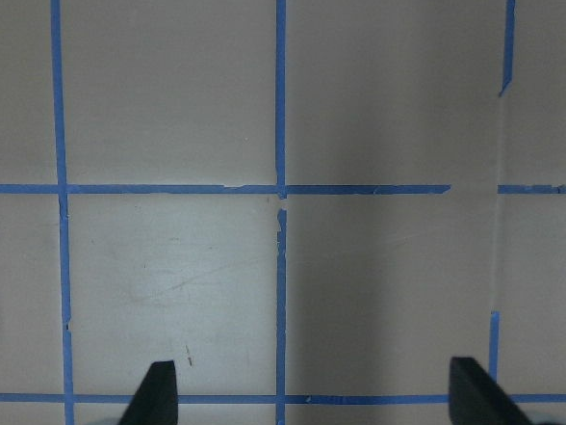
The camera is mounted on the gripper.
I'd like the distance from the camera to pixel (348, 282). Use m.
0.50

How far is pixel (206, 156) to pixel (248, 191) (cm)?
6

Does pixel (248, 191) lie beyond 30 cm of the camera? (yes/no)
Yes

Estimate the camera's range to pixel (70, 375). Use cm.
50

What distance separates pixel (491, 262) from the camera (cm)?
50

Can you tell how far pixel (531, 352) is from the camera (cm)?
51

